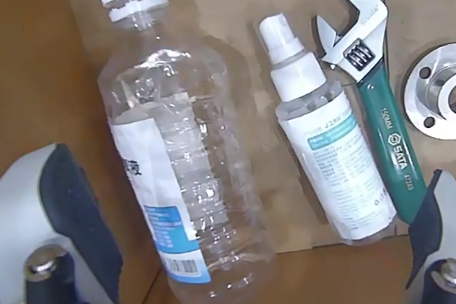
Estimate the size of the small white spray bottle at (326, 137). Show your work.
Real span: about 13.6 cm
Edge pixels: (267, 18), (377, 238)
Apparent span = sqrt((377 - 267)^2 + (238 - 18)^2) = 246 px
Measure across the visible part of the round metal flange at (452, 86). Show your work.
Real span: about 5.6 cm
Edge pixels: (452, 43), (452, 139)
Apparent span = 139 - 43 = 96 px
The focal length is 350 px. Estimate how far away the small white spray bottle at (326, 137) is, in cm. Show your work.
Distance from the camera = focal length * real span / apparent span = 350 * 13.6 / 246 = 19.3 cm
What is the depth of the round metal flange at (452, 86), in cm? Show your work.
Distance from the camera = focal length * real span / apparent span = 350 * 5.6 / 96 = 20.4 cm
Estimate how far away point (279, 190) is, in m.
0.240
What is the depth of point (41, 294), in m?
0.073
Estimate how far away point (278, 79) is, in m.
0.183
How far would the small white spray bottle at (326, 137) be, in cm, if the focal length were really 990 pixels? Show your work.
Distance from the camera = focal length * real span / apparent span = 990 * 13.6 / 246 = 54.7 cm
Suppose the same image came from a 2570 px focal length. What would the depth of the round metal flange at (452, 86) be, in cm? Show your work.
Distance from the camera = focal length * real span / apparent span = 2570 * 5.6 / 96 = 149.9 cm
